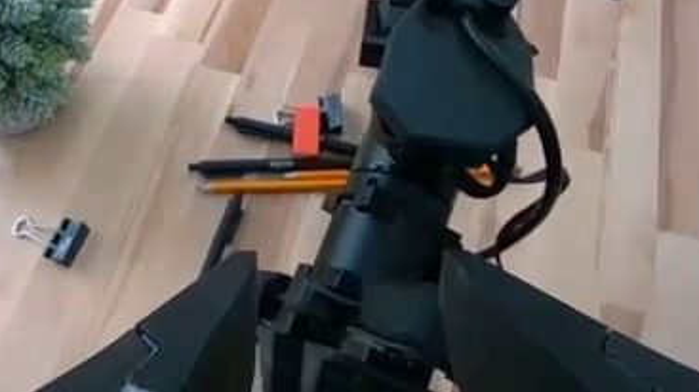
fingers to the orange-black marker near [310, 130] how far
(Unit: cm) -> Around 38.3 cm.
